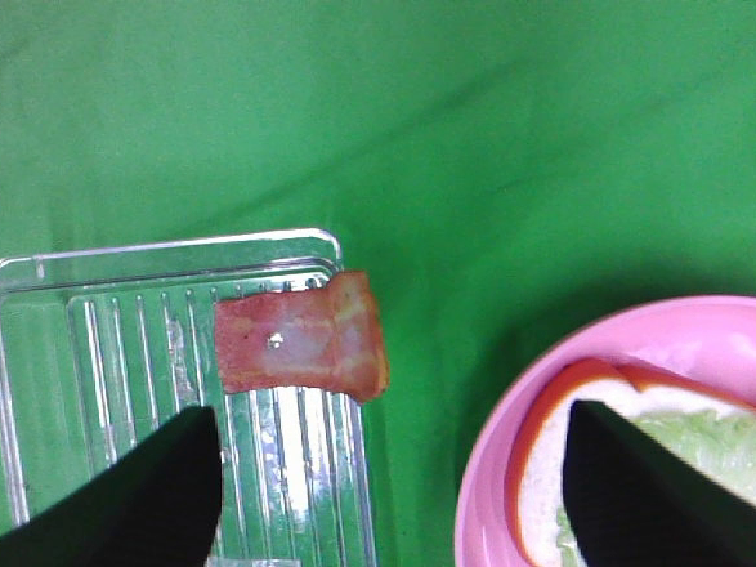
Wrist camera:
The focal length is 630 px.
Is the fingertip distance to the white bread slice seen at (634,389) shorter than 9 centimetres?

no

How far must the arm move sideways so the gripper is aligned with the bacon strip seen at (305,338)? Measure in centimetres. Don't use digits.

left by four centimetres

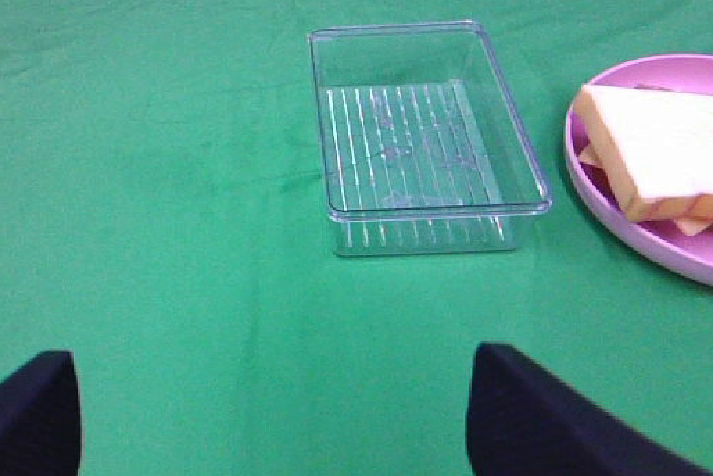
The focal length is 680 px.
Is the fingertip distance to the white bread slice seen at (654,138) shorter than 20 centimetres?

no

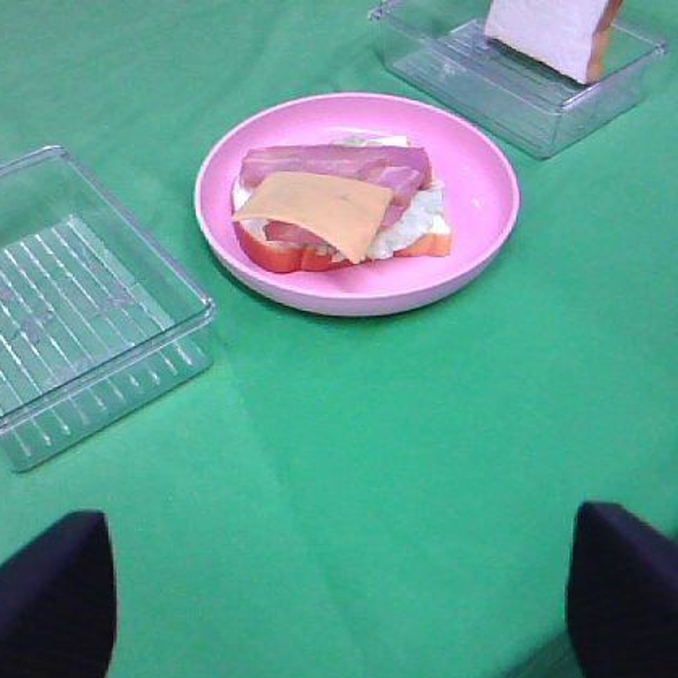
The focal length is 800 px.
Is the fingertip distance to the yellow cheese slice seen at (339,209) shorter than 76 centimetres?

yes

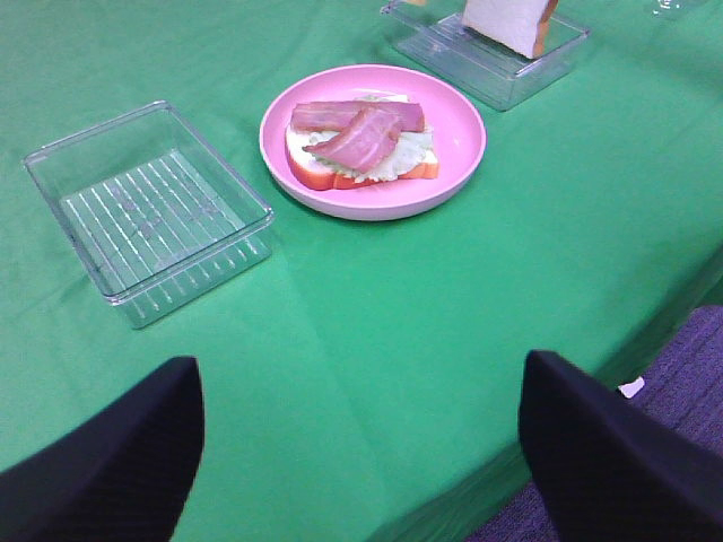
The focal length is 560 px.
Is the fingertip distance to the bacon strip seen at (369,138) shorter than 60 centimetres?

yes

